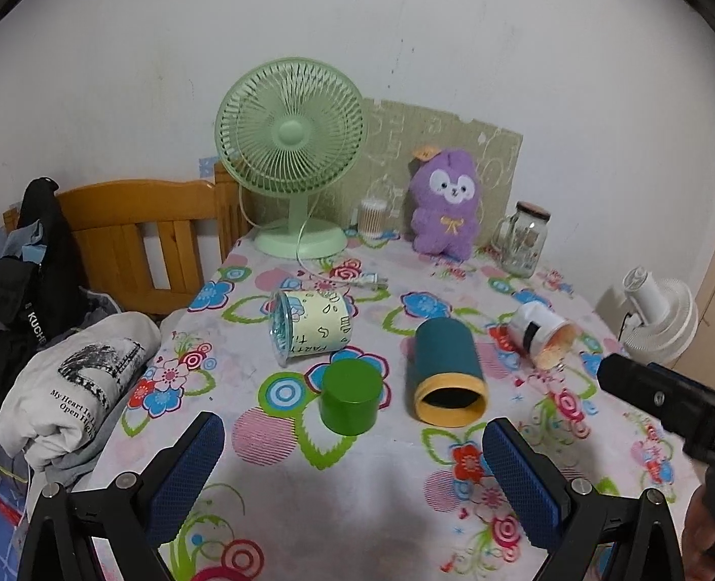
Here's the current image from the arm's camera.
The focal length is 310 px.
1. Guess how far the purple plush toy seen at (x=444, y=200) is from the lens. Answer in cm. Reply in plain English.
The purple plush toy seen at (x=444, y=200) appears at a camera distance of 55.3 centimeters.
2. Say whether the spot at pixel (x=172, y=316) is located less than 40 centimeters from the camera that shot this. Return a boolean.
False
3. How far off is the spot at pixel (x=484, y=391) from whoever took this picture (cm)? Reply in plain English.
The photo places the spot at pixel (x=484, y=391) at a depth of 23.8 centimeters.
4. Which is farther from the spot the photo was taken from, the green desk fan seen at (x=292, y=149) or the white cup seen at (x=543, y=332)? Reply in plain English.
Given the green desk fan seen at (x=292, y=149) and the white cup seen at (x=543, y=332), the farther one from the lens is the green desk fan.
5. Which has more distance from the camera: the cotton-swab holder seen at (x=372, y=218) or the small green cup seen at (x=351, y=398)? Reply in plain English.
Out of the small green cup seen at (x=351, y=398) and the cotton-swab holder seen at (x=372, y=218), the one further from the camera is the cotton-swab holder.
